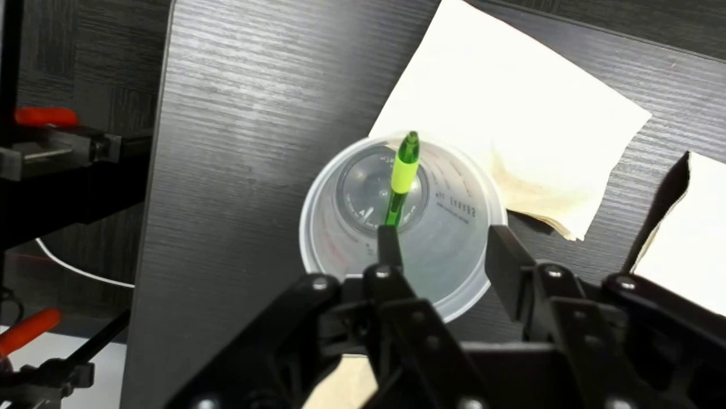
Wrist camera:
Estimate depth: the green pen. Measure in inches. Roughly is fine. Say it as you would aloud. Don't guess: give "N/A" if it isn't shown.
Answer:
Seven inches.
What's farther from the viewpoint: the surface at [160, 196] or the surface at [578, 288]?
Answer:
The surface at [160, 196].
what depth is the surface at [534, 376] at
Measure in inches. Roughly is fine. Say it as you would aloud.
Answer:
Three inches.
